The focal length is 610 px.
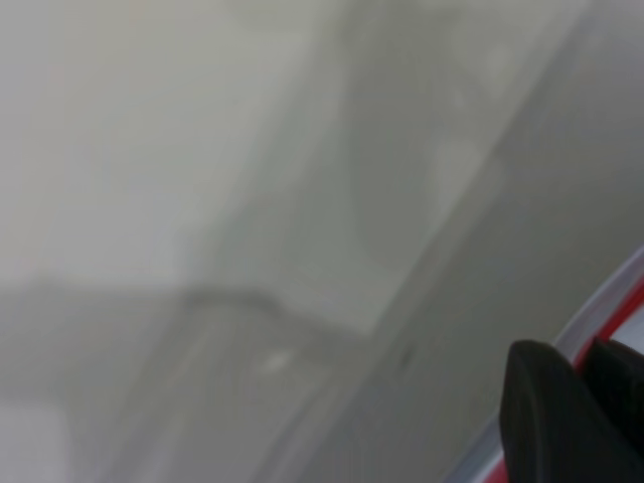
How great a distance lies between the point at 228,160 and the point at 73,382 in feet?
0.26

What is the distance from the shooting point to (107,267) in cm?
18.3

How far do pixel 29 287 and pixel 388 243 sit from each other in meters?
0.11

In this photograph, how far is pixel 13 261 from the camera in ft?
0.57

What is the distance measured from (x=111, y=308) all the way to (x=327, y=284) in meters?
0.07

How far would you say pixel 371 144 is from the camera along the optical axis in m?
0.21

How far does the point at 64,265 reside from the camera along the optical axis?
7.08 inches

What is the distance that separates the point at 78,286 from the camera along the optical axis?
7.12 inches

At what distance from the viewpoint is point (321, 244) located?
20.3 cm

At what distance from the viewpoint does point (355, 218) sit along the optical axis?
0.680ft

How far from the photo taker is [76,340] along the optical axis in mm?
181

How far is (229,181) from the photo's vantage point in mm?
193

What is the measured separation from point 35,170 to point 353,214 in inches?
3.81

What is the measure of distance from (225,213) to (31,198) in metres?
0.05

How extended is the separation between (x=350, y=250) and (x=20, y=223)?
10.0 cm

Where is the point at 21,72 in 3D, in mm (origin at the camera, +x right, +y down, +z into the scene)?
(-85, -49, 173)

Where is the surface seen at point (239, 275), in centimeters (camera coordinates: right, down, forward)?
(-2.8, 0.8, 19.3)

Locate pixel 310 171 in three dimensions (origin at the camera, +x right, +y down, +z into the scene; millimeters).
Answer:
(-6, -26, 204)
